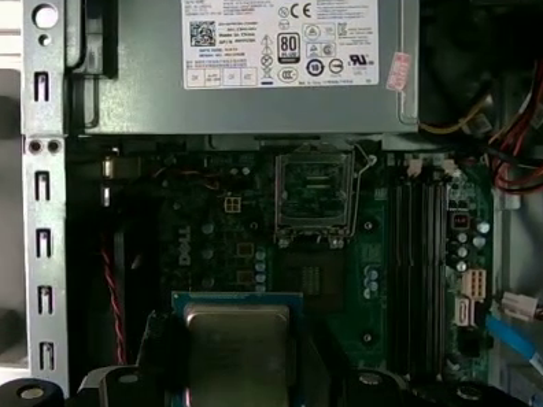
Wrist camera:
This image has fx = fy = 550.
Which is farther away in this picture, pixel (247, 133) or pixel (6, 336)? Pixel (6, 336) is more distant.
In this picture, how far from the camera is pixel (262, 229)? Maybe 14.3 inches.
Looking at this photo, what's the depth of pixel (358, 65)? Roughly 8.5 inches from the viewpoint.
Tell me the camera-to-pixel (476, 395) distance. Roughly 4.3 inches from the viewpoint.
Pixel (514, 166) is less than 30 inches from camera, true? Yes
